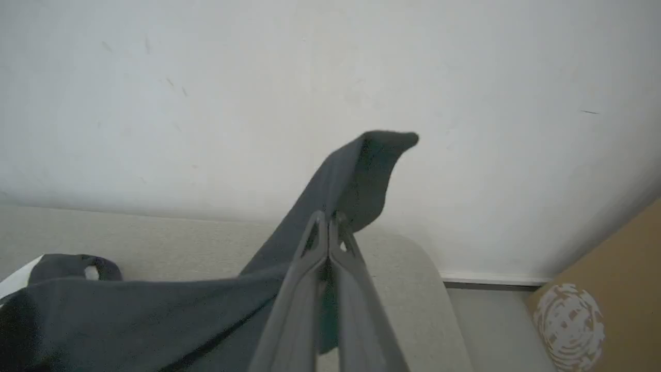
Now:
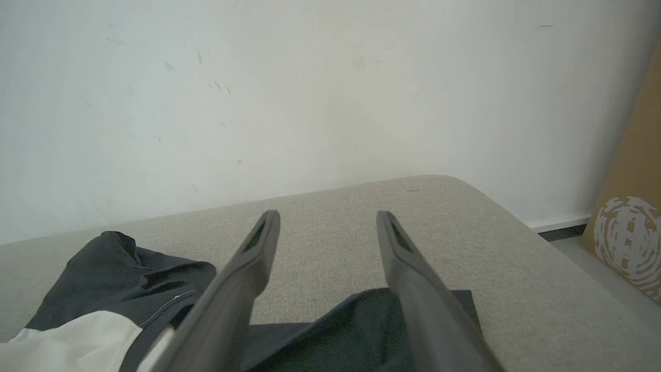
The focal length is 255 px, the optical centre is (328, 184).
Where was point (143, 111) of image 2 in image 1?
[77, 92]
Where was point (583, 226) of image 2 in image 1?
[535, 287]
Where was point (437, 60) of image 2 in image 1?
[450, 119]
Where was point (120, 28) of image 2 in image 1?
out of view
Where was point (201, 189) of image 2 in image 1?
[150, 183]
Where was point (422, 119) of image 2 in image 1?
[412, 172]
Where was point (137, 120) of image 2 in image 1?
[70, 100]
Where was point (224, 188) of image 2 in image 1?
[178, 187]
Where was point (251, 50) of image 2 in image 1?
[217, 53]
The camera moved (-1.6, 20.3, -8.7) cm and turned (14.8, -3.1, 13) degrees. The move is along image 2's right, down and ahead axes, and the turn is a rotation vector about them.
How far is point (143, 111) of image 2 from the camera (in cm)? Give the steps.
Same point in image 1: (77, 92)
Lens distortion: too large to triangulate
Depth ≈ 52.2 cm
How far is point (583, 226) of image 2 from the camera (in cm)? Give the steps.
Same point in image 1: (535, 287)
Lens distortion: too large to triangulate
Depth ≈ 69.7 cm
